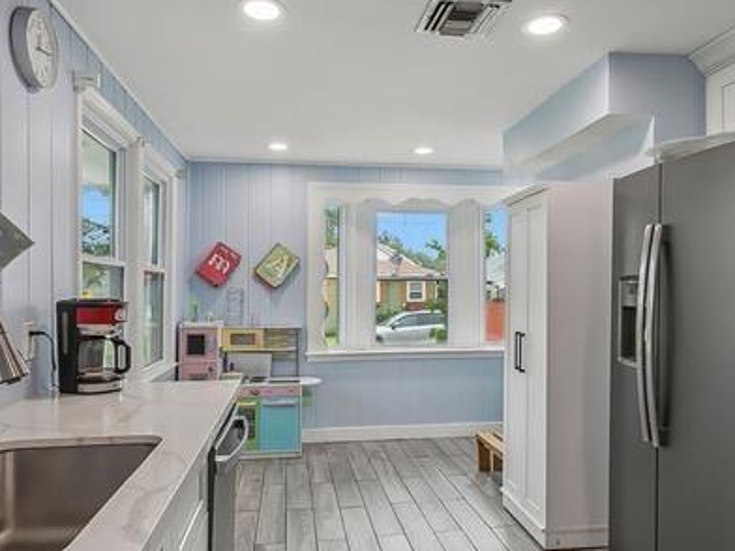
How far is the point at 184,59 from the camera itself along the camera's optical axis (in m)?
2.96

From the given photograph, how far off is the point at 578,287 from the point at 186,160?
3.52 meters

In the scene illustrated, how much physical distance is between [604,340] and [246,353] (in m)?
3.06

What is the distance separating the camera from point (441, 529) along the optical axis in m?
3.20

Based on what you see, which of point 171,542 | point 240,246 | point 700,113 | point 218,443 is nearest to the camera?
point 171,542

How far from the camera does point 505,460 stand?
354 cm

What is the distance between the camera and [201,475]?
64.3 inches

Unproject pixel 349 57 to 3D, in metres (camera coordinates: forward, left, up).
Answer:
(2.88, 0.08, 1.03)

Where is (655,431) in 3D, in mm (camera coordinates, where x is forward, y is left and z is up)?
(2225, -1105, -601)

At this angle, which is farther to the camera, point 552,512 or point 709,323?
point 552,512

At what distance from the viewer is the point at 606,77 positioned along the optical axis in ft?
9.14

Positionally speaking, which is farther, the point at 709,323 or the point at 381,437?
the point at 381,437

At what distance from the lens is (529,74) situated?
304 centimetres

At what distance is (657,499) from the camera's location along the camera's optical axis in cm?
227

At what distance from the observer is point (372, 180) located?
5.32 m

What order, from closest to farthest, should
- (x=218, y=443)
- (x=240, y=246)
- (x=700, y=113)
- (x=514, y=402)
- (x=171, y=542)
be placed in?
1. (x=171, y=542)
2. (x=218, y=443)
3. (x=700, y=113)
4. (x=514, y=402)
5. (x=240, y=246)

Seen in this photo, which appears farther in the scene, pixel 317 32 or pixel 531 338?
pixel 531 338

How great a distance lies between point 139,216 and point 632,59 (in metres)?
2.69

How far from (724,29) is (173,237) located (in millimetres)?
3668

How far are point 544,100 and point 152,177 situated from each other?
8.79 feet

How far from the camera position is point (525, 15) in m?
2.41

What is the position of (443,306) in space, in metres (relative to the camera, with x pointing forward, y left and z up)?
(5.49, -0.71, -0.29)

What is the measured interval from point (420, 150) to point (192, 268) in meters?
2.17
